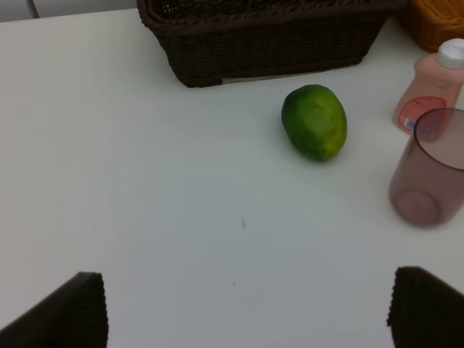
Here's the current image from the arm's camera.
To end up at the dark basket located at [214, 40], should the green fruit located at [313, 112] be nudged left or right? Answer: left
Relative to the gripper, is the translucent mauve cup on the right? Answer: yes
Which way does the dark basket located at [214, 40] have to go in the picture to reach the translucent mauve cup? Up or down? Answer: down
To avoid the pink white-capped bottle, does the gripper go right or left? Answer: left
